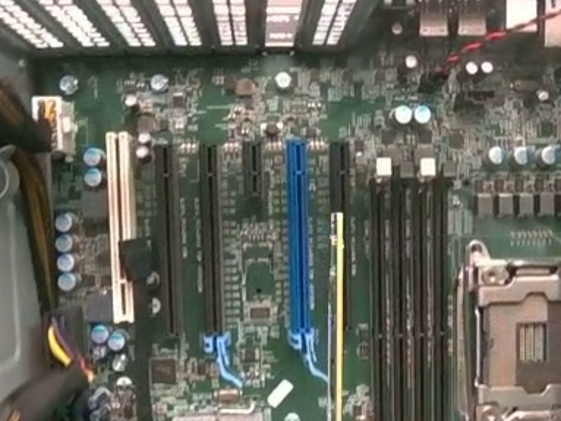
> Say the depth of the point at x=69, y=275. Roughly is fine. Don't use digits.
twenty-seven centimetres
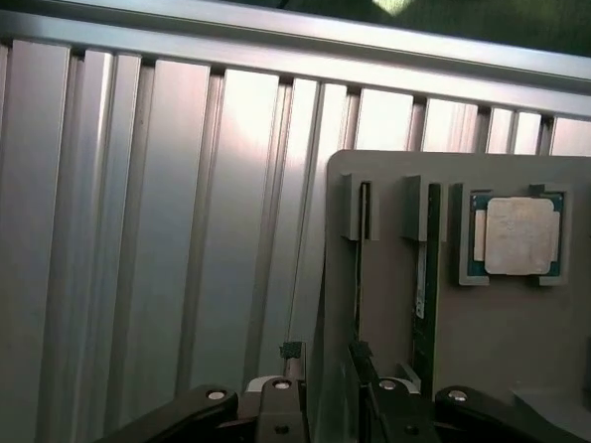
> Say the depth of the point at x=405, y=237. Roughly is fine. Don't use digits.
twenty-three centimetres
